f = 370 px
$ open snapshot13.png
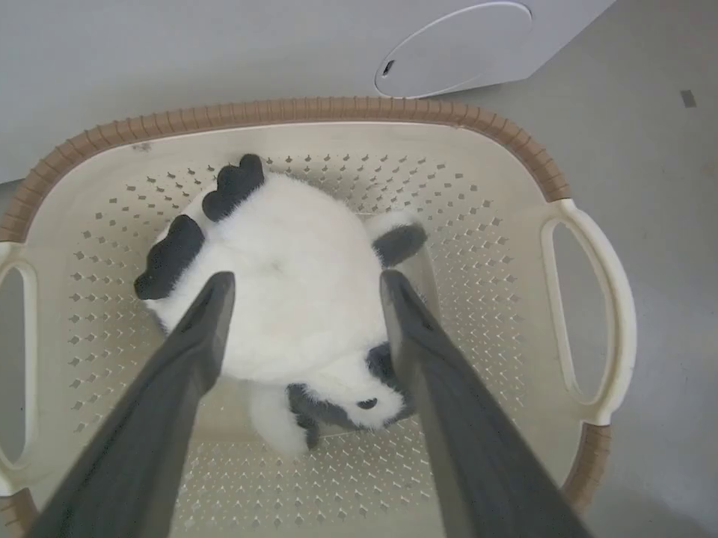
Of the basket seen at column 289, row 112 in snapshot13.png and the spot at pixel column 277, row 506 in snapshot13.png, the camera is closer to the basket seen at column 289, row 112 in snapshot13.png.
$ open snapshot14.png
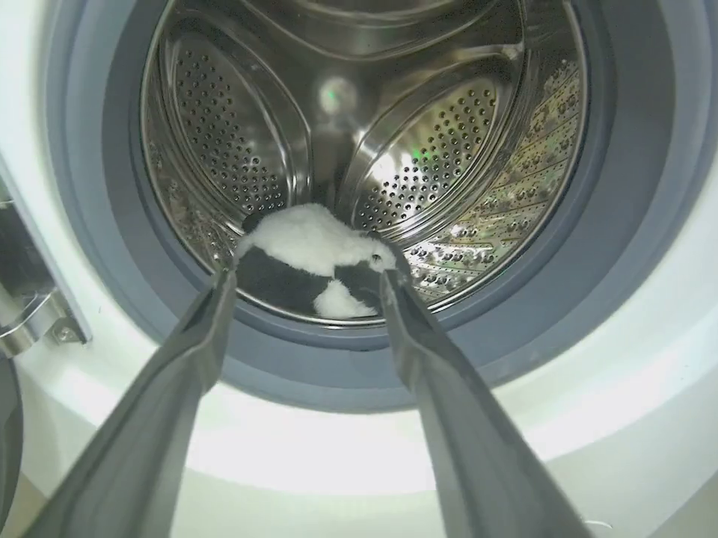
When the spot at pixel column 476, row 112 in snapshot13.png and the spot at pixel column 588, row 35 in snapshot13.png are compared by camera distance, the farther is the spot at pixel column 588, row 35 in snapshot13.png.
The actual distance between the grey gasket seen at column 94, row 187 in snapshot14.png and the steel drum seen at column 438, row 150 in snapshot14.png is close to 20.0 in.
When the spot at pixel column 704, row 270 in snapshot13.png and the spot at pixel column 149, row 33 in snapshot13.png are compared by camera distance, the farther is the spot at pixel column 704, row 270 in snapshot13.png.
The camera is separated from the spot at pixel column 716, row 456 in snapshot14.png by 12.8 in.
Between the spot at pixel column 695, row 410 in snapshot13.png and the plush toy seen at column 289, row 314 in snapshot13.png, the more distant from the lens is the spot at pixel column 695, row 410 in snapshot13.png.
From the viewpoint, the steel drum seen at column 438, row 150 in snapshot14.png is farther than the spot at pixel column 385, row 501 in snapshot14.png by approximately 10.3 in.
